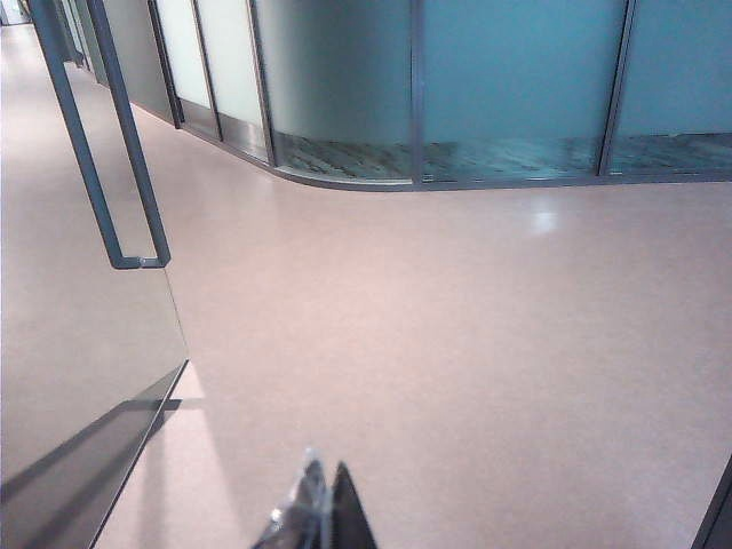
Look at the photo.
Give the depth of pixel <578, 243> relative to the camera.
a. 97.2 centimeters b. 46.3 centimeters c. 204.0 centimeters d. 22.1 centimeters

c. 204.0 centimeters

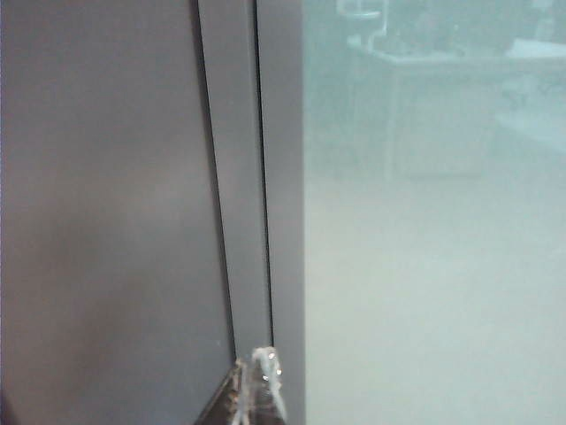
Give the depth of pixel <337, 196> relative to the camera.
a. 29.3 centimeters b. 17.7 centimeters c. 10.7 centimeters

a. 29.3 centimeters

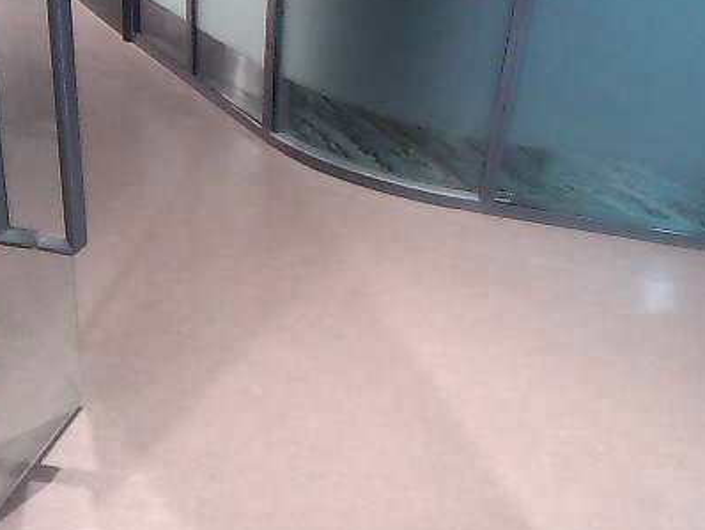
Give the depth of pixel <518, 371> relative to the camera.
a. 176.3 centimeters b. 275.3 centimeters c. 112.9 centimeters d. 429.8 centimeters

a. 176.3 centimeters

